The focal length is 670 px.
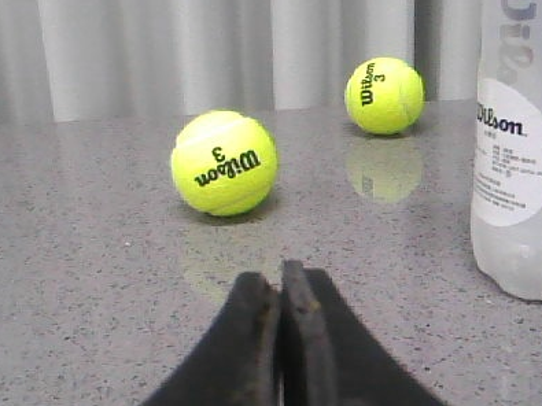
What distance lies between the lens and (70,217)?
458 millimetres

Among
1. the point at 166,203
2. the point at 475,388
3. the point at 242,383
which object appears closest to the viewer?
the point at 242,383

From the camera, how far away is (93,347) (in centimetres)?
30.9

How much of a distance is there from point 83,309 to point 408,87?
1.120ft

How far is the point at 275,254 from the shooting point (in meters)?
0.39

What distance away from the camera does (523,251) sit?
0.31 m

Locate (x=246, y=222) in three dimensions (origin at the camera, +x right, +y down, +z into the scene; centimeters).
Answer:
(-1.6, 1.3, 43.1)

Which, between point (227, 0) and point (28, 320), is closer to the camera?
point (28, 320)

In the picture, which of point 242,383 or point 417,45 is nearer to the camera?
point 242,383

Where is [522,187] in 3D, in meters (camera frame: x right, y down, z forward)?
(0.113, -0.007, 0.303)

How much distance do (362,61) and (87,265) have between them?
42.9 cm

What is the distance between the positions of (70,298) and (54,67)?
1.318 feet

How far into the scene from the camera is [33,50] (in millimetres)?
692

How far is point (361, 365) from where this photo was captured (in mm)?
86

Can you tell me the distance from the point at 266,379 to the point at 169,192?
1.342ft

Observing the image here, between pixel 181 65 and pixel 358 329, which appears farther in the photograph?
pixel 181 65

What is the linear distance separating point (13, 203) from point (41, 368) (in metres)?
0.22

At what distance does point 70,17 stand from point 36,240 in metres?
0.33

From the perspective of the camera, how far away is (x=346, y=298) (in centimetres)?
33.7

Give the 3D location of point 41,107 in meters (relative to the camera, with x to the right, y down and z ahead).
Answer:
(-0.244, -0.102, 0.716)

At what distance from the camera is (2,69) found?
2.347ft

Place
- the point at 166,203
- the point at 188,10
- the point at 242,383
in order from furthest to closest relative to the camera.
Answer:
the point at 188,10 → the point at 166,203 → the point at 242,383

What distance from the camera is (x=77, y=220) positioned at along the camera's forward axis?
452mm
